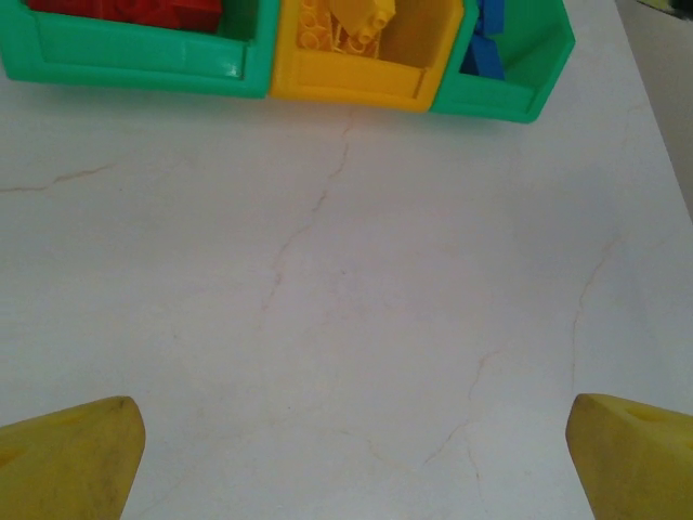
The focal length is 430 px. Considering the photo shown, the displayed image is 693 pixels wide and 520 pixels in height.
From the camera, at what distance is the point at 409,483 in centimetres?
26.1

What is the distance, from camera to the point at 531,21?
349 mm

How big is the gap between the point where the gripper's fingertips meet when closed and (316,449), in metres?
0.163

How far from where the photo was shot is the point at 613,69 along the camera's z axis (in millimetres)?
526

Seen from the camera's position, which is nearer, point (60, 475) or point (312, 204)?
point (60, 475)

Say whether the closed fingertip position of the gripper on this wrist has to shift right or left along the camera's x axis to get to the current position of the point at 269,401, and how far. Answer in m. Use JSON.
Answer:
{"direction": "left", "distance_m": 0.044}

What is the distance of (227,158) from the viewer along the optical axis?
0.254 metres

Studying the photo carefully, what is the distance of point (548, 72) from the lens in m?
0.340

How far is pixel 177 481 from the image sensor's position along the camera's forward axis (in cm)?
20.3

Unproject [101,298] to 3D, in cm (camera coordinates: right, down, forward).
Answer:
(-12.0, 1.9, 20.6)

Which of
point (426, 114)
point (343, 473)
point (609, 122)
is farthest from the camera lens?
point (609, 122)

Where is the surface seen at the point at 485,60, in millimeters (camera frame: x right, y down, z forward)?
(112, -161, 342)

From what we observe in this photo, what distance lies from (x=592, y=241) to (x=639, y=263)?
79mm

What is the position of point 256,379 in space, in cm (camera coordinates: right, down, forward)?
(-5.0, 6.6, 23.2)

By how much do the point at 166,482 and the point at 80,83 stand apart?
0.194m

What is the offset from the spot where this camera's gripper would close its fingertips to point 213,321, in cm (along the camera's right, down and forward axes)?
(-7.3, -0.2, 13.5)

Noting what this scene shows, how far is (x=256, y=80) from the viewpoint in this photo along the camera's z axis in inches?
9.21

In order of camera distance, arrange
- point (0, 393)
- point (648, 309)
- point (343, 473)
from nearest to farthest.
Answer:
point (0, 393) → point (343, 473) → point (648, 309)

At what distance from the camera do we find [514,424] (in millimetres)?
313

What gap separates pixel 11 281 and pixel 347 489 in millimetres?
201

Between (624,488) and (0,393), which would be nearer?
(624,488)

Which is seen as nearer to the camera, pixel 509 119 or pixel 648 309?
pixel 509 119

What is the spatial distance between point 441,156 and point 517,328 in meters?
0.150

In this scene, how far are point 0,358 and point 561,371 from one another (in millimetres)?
372

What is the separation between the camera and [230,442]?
0.715 ft

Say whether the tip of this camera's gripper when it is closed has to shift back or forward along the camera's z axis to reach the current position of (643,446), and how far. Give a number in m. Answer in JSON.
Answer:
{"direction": "back", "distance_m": 0.023}

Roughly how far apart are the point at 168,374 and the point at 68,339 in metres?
0.047
